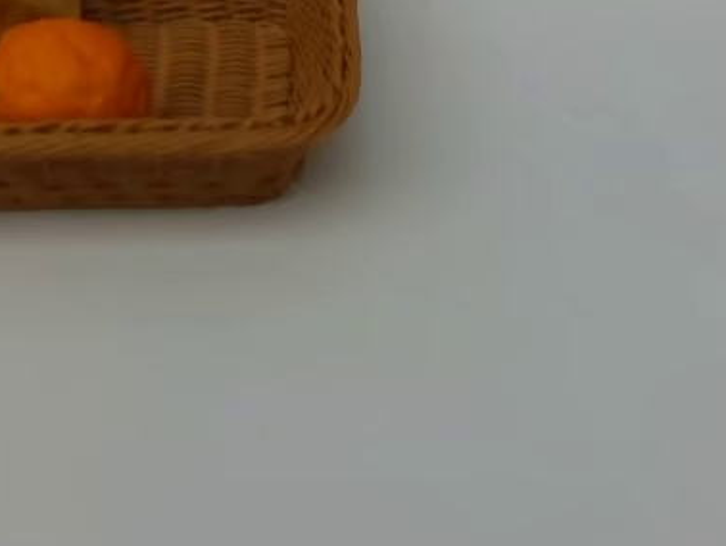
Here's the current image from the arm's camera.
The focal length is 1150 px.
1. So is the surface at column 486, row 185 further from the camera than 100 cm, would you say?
nope
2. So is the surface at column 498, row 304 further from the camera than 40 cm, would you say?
yep
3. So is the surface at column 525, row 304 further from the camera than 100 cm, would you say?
nope
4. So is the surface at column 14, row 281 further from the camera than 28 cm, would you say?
yep
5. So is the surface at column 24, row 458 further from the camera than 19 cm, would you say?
yep
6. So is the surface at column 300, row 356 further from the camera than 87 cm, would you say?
nope
